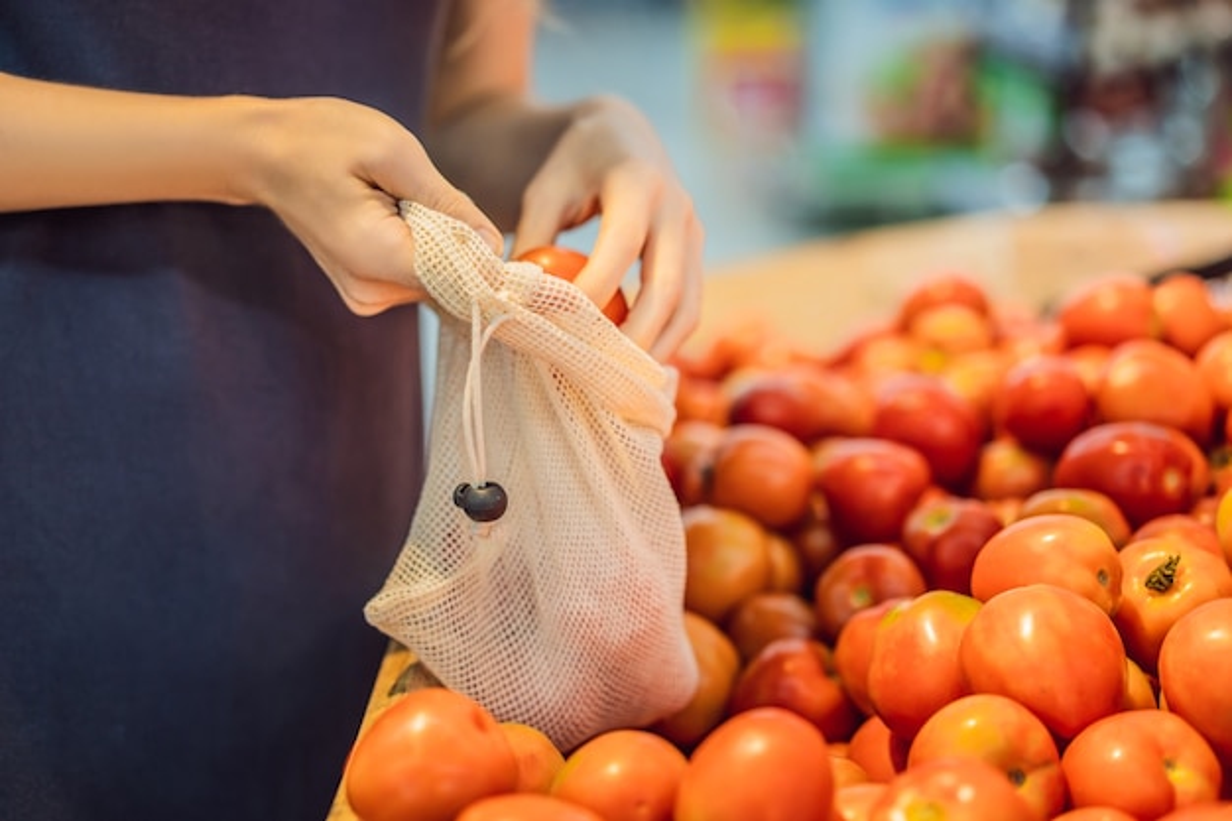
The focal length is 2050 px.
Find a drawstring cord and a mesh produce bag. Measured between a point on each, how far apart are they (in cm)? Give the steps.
Drawstring cord: pixel (473, 430), depth ~ 90.4 cm
Mesh produce bag: pixel (565, 512), depth ~ 89.7 cm
Difference in the image plane ~ 5.5 cm
Depth difference = 90.4 - 89.7 = 0.7 cm
Distance = sqrt(difference in the image plane**2 + depth difference**2) = sqrt(5.5**2 + 0.7**2) = 5.5 cm
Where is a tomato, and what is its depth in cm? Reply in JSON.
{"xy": [1047, 656], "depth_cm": 81.6}
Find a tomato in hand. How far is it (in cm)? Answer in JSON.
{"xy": [571, 270], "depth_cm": 91.9}
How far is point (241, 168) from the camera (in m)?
0.891
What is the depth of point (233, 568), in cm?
105.0
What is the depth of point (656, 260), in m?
0.946
